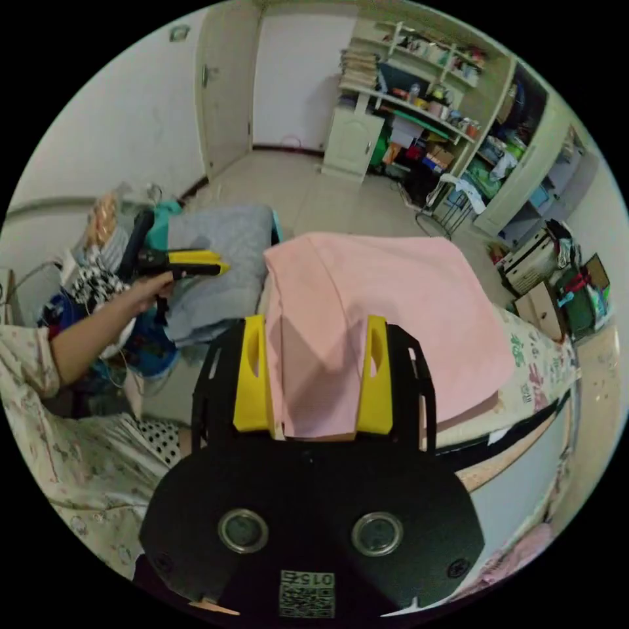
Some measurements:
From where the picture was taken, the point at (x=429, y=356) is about 22.3 centimeters away.
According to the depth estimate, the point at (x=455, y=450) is 17.8 centimeters from the camera.
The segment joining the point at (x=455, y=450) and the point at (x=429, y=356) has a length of 15.1 centimeters.
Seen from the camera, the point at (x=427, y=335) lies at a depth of 23.4 centimeters.
